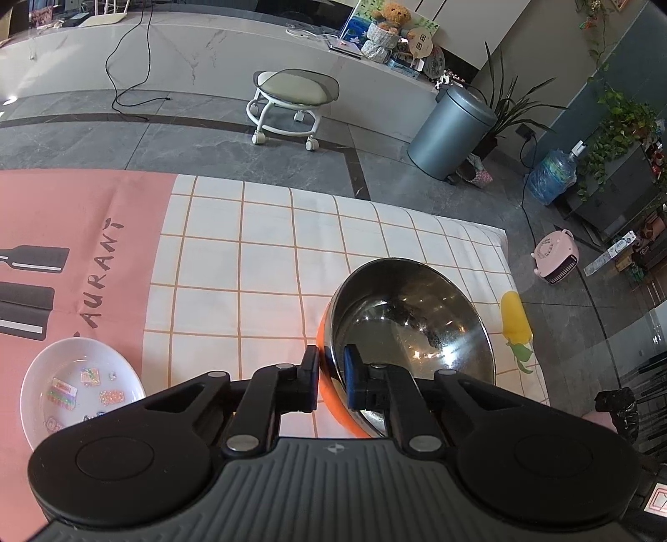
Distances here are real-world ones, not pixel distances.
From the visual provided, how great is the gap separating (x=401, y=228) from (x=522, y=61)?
1.728 metres

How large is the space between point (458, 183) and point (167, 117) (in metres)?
1.304

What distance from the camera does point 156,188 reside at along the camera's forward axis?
0.832ft

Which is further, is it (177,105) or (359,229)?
(177,105)

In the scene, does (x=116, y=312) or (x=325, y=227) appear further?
(x=325, y=227)

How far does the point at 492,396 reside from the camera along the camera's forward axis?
7.8 centimetres

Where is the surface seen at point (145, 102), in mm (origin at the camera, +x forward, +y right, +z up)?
(892, -730, 679)

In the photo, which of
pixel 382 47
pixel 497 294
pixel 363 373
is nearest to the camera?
pixel 363 373

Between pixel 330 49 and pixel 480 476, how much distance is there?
135.1 cm

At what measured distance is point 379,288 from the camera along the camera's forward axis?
206 millimetres

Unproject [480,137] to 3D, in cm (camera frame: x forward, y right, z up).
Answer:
(112.3, 61.7, 60.0)

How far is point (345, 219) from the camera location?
0.324 m

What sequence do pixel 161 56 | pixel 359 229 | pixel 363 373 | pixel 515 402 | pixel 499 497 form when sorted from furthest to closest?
pixel 161 56 > pixel 359 229 > pixel 363 373 > pixel 515 402 > pixel 499 497

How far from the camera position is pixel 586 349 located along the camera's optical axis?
1177mm

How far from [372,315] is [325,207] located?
0.157 m

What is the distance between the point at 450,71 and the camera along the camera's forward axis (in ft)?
4.024

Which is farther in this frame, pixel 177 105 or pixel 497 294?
pixel 177 105

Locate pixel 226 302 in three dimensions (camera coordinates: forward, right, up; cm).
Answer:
(22.7, -8.2, -1.8)

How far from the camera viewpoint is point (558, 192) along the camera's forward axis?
1763 mm

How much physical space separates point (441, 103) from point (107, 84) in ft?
4.655

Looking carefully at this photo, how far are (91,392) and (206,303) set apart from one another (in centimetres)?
11.1

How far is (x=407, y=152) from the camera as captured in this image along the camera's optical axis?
4.387 feet

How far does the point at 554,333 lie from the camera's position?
1106 mm
